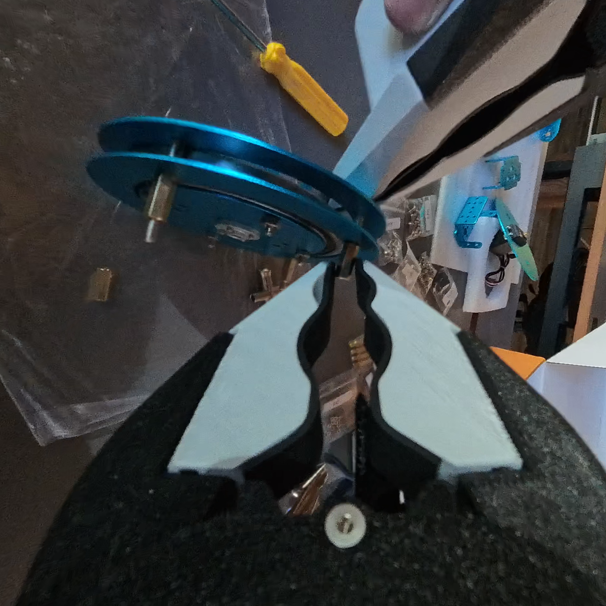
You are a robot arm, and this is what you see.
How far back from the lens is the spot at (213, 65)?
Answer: 20.4 cm.
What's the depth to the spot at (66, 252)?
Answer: 17.8 cm.
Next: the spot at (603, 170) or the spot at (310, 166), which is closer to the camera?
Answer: The spot at (310, 166).
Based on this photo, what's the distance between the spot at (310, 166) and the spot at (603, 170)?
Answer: 133.1 cm.
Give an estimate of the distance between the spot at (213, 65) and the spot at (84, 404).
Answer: 19.2 cm.
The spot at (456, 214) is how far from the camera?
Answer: 38.4 cm.
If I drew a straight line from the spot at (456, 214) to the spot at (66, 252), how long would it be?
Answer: 36.1 cm.
